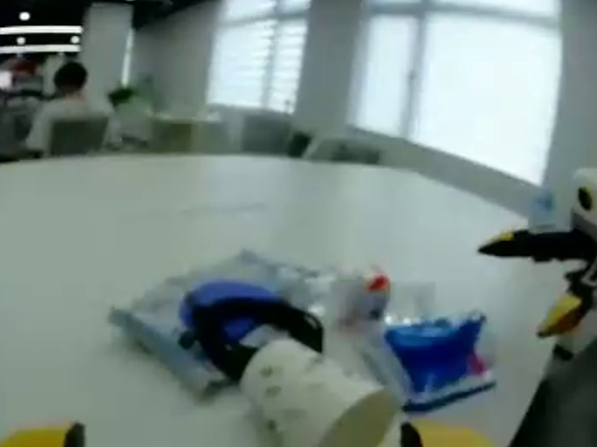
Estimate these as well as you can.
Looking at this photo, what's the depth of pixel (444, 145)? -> 2.505 metres
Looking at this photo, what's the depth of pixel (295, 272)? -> 0.417 metres
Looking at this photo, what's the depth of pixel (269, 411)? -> 0.191 metres
